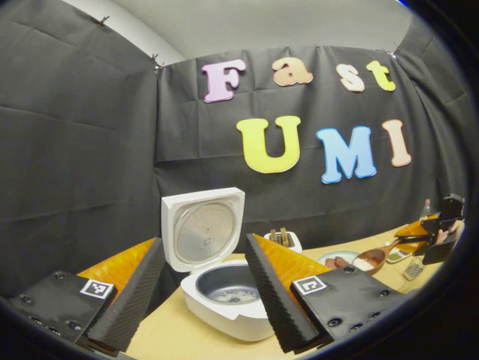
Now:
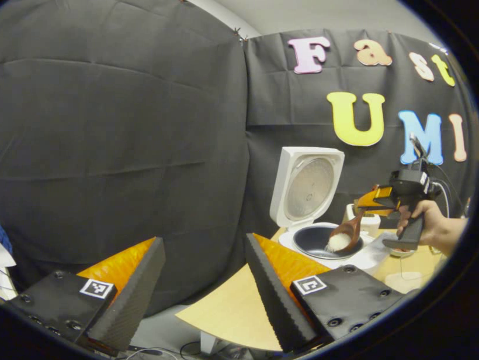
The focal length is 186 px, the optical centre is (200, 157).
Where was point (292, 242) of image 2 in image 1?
[194, 287]
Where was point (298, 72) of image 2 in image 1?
[208, 101]
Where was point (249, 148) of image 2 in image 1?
[159, 185]
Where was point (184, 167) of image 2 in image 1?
[86, 211]
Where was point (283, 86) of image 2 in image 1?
[191, 118]
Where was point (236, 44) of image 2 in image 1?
[150, 73]
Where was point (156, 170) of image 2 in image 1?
[57, 215]
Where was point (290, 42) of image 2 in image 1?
[204, 68]
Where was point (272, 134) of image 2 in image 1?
[180, 169]
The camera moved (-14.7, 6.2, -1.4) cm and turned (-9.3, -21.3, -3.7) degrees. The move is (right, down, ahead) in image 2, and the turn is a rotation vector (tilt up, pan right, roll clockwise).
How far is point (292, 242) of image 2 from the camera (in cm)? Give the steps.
In image 1: (194, 287)
Lens distortion: too large to triangulate
Estimated depth ≈ 42.9 cm
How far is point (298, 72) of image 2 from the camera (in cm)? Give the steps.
In image 1: (208, 101)
Lens distortion: too large to triangulate
Estimated depth ≈ 93.6 cm
